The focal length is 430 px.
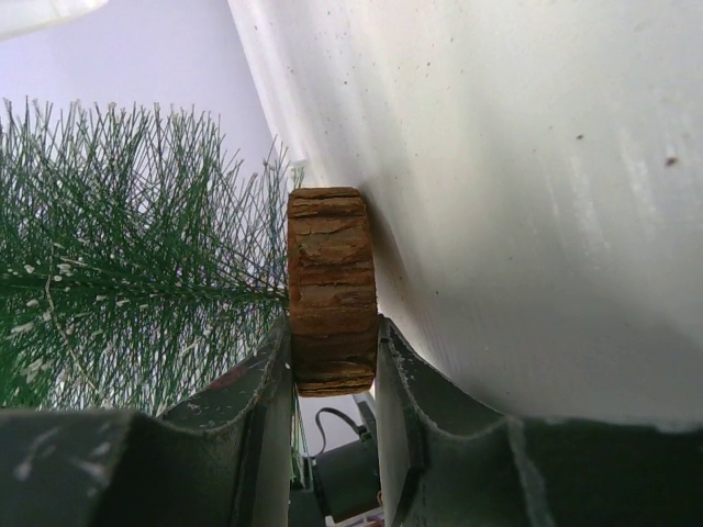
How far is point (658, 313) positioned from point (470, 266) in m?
0.044

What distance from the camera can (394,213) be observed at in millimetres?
130

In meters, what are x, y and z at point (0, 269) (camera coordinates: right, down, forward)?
(-0.123, 0.001, 0.149)

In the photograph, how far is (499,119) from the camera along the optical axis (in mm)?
62

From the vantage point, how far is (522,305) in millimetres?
73

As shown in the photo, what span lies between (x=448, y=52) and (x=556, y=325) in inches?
1.83

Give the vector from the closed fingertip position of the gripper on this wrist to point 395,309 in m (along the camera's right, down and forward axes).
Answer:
(0.022, -0.003, 0.025)

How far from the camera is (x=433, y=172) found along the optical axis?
0.301 feet

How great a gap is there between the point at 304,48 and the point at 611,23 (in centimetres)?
16.6

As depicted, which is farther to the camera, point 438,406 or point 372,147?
point 372,147

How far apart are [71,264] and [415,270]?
0.122 meters

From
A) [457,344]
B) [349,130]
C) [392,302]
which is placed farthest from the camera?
[392,302]

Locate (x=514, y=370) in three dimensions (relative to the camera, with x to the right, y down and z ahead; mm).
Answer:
(32, 20, 84)

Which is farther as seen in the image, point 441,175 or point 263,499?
point 441,175

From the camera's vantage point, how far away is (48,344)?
153 mm

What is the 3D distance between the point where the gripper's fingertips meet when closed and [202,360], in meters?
0.057

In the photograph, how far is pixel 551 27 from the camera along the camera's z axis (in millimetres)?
48

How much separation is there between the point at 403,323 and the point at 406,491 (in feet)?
0.332

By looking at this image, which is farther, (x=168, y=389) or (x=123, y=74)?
(x=123, y=74)

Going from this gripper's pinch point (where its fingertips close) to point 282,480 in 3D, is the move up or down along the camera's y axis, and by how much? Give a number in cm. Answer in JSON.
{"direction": "down", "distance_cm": 2.2}

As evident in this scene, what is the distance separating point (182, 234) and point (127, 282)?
0.087 feet

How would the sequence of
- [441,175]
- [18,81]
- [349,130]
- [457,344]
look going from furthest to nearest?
[18,81], [349,130], [457,344], [441,175]

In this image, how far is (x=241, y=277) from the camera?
16.5cm

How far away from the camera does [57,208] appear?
153 millimetres

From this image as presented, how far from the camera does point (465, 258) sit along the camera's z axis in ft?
0.296

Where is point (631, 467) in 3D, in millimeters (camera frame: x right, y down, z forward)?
(21, 15, 31)

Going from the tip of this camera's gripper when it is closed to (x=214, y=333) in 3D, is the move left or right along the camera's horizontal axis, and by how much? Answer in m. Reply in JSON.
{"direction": "left", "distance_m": 0.048}
